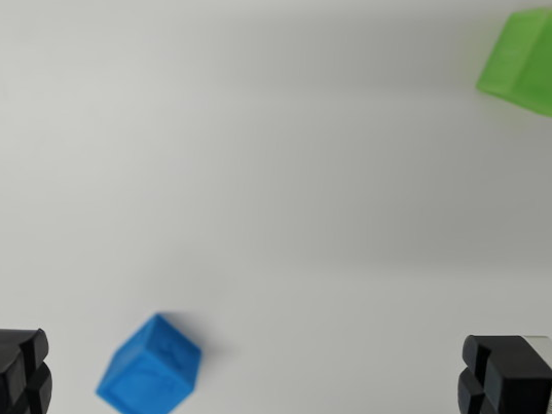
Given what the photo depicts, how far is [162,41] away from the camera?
37.4 centimetres

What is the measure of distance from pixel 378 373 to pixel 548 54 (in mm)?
280

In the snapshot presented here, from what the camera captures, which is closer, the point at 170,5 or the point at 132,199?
the point at 170,5

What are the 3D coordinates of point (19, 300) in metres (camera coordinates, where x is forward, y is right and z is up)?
(0.428, -0.212, -0.077)

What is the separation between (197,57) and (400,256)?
22.1cm

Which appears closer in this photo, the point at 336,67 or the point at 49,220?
the point at 336,67

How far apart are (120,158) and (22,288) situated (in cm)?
13.9

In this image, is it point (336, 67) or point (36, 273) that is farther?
point (36, 273)

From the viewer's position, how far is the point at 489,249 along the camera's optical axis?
42.1 centimetres

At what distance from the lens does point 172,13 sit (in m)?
0.37

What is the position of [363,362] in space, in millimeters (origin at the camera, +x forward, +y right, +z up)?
(448, 75, -133)

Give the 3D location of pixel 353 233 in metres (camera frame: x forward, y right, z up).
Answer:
(0.416, 0.061, -0.021)

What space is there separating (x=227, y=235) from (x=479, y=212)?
199mm

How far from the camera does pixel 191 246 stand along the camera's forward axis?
1.371 feet

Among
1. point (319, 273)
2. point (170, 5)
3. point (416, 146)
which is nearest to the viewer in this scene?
point (170, 5)

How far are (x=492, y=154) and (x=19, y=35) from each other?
1.176 feet

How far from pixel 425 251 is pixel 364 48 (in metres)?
0.17

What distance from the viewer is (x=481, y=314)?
43.7 centimetres

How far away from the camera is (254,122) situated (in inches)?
15.40

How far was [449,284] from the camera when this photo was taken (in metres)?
0.43

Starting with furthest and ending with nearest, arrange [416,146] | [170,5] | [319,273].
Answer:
[319,273] → [416,146] → [170,5]

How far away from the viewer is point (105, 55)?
1.234ft

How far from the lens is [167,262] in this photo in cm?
42.1
